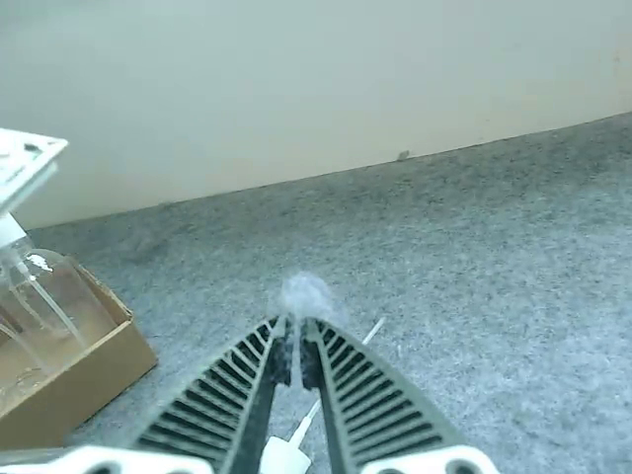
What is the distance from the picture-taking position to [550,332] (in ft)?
0.81

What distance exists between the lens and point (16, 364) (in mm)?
333

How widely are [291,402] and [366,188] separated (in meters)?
0.23

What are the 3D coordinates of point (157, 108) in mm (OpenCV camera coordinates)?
(-168, -128, 443)

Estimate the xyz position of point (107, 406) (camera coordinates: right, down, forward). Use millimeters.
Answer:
(-138, 106, 280)

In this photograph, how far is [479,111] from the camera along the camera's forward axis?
1.382 feet

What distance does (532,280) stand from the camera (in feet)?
0.92

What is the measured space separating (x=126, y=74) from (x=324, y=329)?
0.40 metres

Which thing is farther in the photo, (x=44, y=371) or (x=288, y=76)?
(x=288, y=76)

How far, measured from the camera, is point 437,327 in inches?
10.50

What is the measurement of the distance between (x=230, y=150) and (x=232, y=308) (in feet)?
0.65

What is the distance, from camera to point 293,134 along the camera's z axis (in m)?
0.45

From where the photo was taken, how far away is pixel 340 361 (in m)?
0.11

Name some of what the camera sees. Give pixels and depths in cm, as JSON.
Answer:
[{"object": "capped bottle", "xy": [39, 287], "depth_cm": 25.9}, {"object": "box", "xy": [79, 380], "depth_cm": 26.0}, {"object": "pale wall", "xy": [296, 89], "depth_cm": 42.2}]

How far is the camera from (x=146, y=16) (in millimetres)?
392

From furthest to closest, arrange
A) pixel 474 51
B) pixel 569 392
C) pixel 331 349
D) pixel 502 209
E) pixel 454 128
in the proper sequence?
pixel 454 128
pixel 474 51
pixel 502 209
pixel 569 392
pixel 331 349

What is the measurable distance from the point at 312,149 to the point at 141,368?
0.26 meters

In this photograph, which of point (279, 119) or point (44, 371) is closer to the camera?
point (44, 371)
